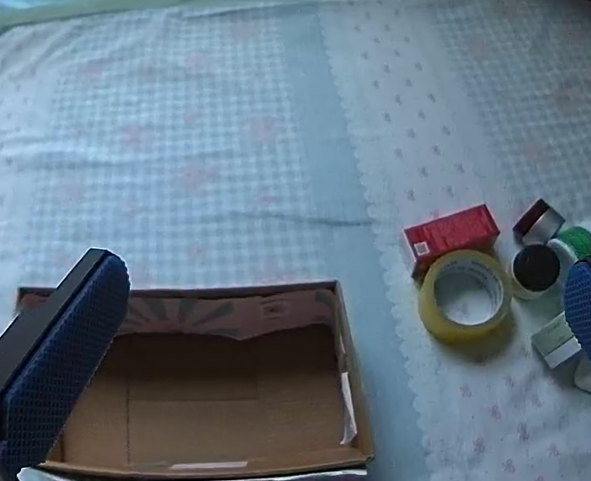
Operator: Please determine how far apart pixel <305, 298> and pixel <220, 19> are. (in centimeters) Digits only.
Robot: 50.6
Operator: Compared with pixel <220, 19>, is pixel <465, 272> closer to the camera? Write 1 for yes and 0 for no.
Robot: 1
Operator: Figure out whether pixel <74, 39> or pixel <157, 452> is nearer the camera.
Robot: pixel <157, 452>
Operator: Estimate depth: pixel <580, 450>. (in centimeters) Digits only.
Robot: 44.8
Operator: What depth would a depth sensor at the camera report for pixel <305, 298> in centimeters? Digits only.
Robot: 48.2
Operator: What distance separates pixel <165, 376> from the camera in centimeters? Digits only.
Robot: 51.9
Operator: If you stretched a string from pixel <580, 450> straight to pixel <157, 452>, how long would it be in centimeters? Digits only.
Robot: 41.9
